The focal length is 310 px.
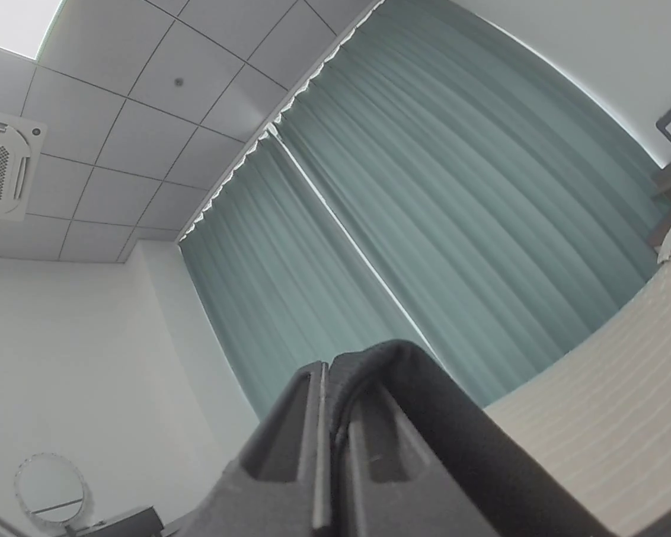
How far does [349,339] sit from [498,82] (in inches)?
76.13

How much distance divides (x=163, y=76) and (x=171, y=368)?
2267mm

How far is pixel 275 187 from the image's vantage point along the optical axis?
239.9cm

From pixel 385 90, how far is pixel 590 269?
5.591ft

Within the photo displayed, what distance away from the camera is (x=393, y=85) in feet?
6.081

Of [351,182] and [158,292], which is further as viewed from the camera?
[158,292]

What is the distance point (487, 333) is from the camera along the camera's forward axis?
1690 mm

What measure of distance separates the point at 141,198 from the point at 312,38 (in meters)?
1.934

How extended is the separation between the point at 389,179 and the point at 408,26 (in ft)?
3.852

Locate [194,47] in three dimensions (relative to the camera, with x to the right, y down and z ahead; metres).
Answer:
(-0.890, -1.343, 1.477)

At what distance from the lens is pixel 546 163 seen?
1462 millimetres

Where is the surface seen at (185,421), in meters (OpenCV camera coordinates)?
(-1.217, 1.315, 2.332)

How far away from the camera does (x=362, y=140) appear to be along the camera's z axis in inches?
78.62

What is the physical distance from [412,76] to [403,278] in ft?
4.463

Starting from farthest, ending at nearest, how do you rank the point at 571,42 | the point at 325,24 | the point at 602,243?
1. the point at 325,24
2. the point at 602,243
3. the point at 571,42

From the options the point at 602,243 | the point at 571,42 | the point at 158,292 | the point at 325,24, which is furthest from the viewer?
the point at 158,292

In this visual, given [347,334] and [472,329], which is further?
[347,334]

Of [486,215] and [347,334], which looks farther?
[347,334]

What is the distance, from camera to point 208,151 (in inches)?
90.70

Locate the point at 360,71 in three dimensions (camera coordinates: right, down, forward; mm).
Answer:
(200, -1443, 1969)

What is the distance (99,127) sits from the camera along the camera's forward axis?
155.2 cm

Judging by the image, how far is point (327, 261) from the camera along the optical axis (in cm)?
218.7

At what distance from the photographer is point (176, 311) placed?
8.575ft
